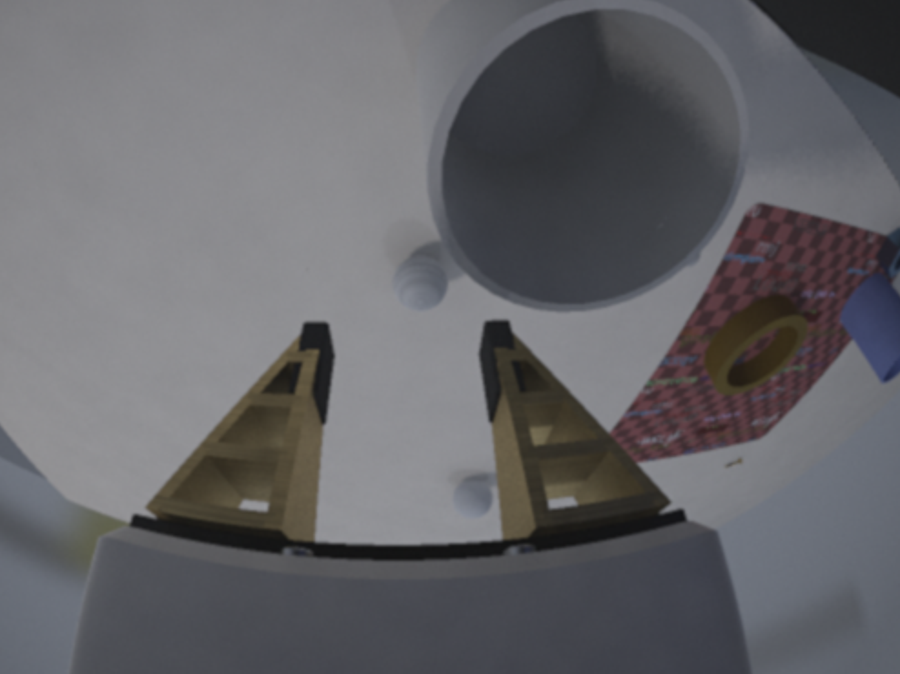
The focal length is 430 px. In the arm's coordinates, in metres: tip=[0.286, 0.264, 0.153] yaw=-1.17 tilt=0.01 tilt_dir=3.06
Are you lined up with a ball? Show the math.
Ball: pixel (419, 283)
Going straight down, the gripper lands at: (405, 165)
Gap right in the image: about 0.007 m
Gap up in the image: about -0.051 m
Image right, in the arm's axes = (cos(yaw), sin(yaw)) = (cos(-1.17), sin(-1.17)) = (0.390, -0.921)
Image up, in the arm's axes = (-sin(yaw), cos(yaw)) = (0.921, 0.390)
Move = gap right * image right + gap up * image up = 0.007 * (0.390, -0.921) + (-0.051) * (0.921, 0.390) = (-0.044, -0.026) m
Target = tip + move = (0.286, 0.264) + (-0.044, -0.026) = (0.242, 0.238) m
Distance to move = sqrt((-0.044)^2 + (-0.026)^2) = 0.051 m
Lined up (within 0.02 m)? 0.051 >= 0.02, so no
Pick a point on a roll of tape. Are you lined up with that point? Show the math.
Roll of tape: pixel (749, 330)
Going straight down, the gripper lands at: (405, 165)
Gap right in the image: about 0.256 m
Gap up in the image: about -0.104 m
Image right, in the arm's axes = (cos(yaw), sin(yaw)) = (cos(-1.17), sin(-1.17)) = (0.390, -0.921)
Image up, in the arm's axes = (-sin(yaw), cos(yaw)) = (0.921, 0.390)
Move = gap right * image right + gap up * image up = 0.256 * (0.390, -0.921) + (-0.104) * (0.921, 0.390) = (0.004, -0.276) m
Target = tip + move = (0.286, 0.264) + (0.004, -0.276) = (0.290, -0.012) m
Distance to move = sqrt(0.004^2 + (-0.276)^2) = 0.276 m
Lined up (within 0.02 m)? 0.276 >= 0.02, so no
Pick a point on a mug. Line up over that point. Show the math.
Mug: pixel (576, 141)
Going straight down, the gripper lands at: (405, 165)
Gap right in the image: about 0.074 m
Gap up in the image: about 0.022 m
Image right, in the arm's axes = (cos(yaw), sin(yaw)) = (cos(-1.17), sin(-1.17)) = (0.390, -0.921)
Image up, in the arm's axes = (-sin(yaw), cos(yaw)) = (0.921, 0.390)
Move = gap right * image right + gap up * image up = 0.074 * (0.390, -0.921) + 0.022 * (0.921, 0.390) = (0.049, -0.060) m
Target = tip + move = (0.286, 0.264) + (0.049, -0.060) = (0.335, 0.204) m
Distance to move = sqrt(0.049^2 + (-0.060)^2) = 0.077 m
Already lined up (within 0.02 m)? 0.077 >= 0.02, so no
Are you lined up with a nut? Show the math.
Nut: pixel (888, 252)
Going straight down, the gripper lands at: (405, 165)
Gap right in the image: about 0.428 m
Gap up in the image: about -0.029 m
Image right, in the arm's axes = (cos(yaw), sin(yaw)) = (cos(-1.17), sin(-1.17)) = (0.390, -0.921)
Image up, in the arm's axes = (-sin(yaw), cos(yaw)) = (0.921, 0.390)
Move = gap right * image right + gap up * image up = 0.428 * (0.390, -0.921) + (-0.029) * (0.921, 0.390) = (0.140, -0.405) m
Target = tip + move = (0.286, 0.264) + (0.140, -0.405) = (0.426, -0.141) m
Distance to move = sqrt(0.140^2 + (-0.405)^2) = 0.429 m
Lined up (within 0.02 m)? 0.429 >= 0.02, so no
